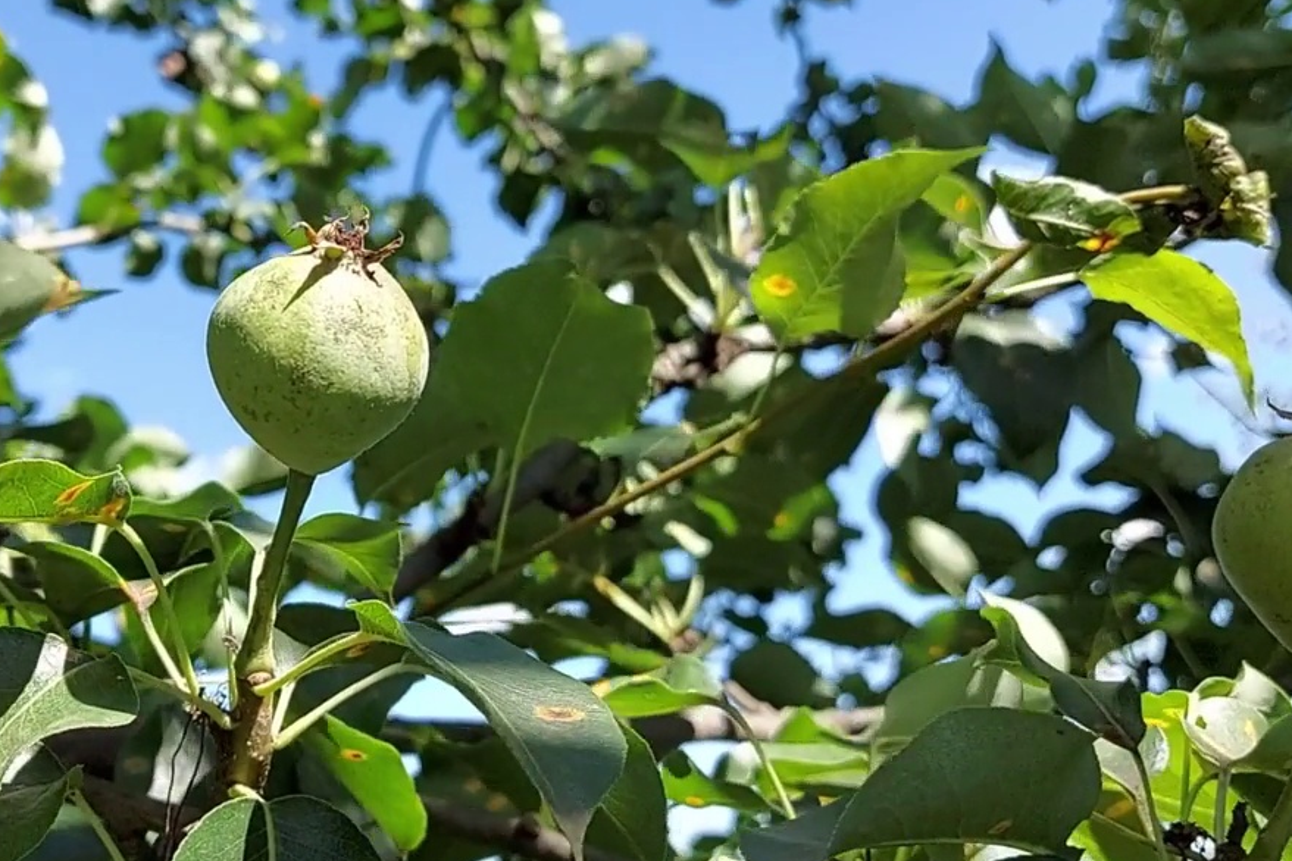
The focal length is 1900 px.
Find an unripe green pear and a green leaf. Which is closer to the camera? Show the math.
Unripe green pear: pixel (319, 350), depth ≈ 30.0 cm
Green leaf: pixel (954, 801), depth ≈ 33.1 cm
Compare the depths: 30.0 < 33.1
Closer: unripe green pear
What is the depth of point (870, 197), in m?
0.443
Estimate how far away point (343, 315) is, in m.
0.303
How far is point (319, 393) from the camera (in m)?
0.300
